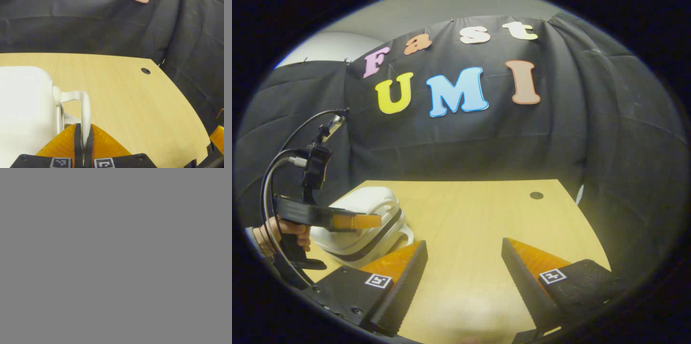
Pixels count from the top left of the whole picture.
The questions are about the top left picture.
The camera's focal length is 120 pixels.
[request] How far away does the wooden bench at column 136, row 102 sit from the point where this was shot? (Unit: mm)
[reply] ~474 millimeters.
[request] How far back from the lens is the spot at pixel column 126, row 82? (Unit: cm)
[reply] ~56.5 centimeters.
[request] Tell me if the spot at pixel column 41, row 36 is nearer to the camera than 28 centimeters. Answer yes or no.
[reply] No.
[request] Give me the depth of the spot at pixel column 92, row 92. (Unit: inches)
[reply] ~18.1 inches.
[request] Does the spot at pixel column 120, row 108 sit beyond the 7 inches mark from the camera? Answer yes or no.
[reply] Yes.
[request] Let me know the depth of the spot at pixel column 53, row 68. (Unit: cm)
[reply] ~51.1 centimeters.
